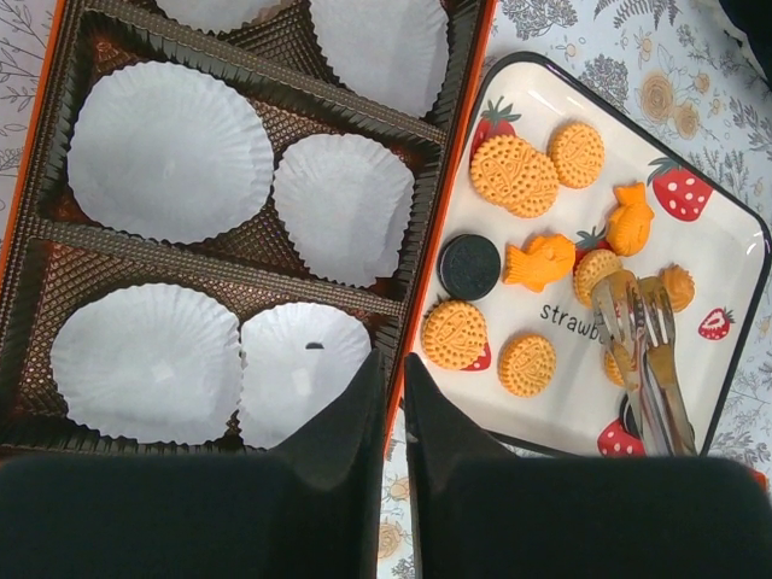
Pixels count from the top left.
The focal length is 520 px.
Would getting the white fluted paper liner at column 147, row 349 to the white strawberry-print tray at column 708, row 234 involve moving it closer to the camera or farther from the camera?
farther
Getting the white strawberry-print tray at column 708, row 234 to the white fluted paper liner at column 147, row 349 means moving it which way on screen, right or left?
left
For the white fluted paper liner at column 147, row 349 to reach the white strawberry-print tray at column 708, row 234, which vertical direction in the image does it need to move?
up
